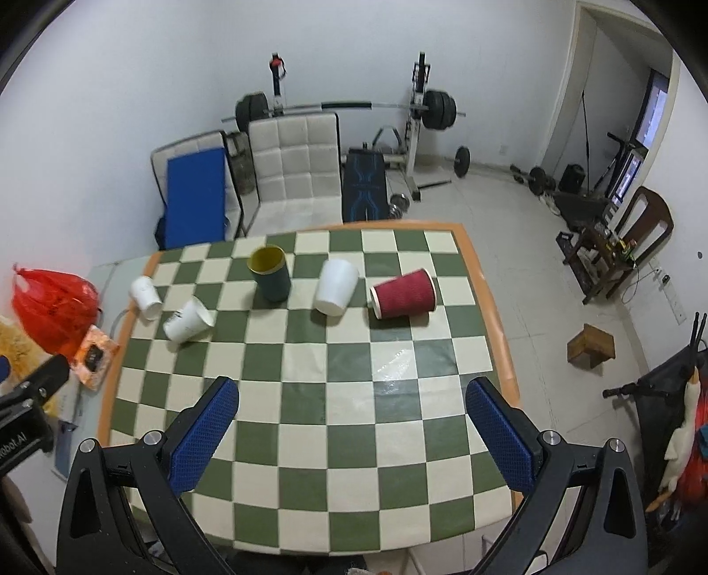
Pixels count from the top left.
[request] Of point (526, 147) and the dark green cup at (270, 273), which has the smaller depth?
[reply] The dark green cup at (270, 273).
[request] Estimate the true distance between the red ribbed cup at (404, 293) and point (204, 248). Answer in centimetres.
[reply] 52.0 cm.
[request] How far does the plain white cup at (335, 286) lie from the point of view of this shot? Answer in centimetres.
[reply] 48.7 cm.
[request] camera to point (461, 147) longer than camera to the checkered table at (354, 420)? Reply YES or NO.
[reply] YES.
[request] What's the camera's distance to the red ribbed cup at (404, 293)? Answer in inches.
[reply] 18.6 in.
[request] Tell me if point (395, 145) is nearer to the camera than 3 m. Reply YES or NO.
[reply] YES.
